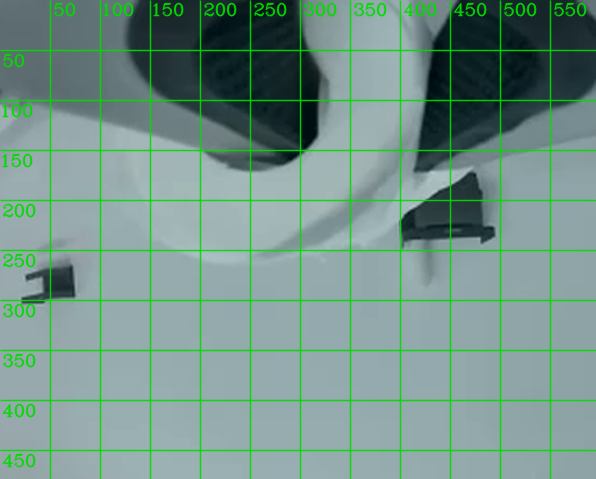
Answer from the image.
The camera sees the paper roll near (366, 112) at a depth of 4.0 inches.
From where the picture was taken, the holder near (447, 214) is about 23.4 inches away.
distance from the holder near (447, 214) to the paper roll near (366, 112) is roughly 22.0 inches
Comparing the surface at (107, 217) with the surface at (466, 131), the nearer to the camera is the surface at (466, 131).
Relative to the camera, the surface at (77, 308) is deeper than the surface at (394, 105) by 35.8 inches.
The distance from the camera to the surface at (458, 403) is 24.2 inches.
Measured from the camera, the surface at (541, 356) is 22.2 inches away.
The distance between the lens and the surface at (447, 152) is 3.9 inches.
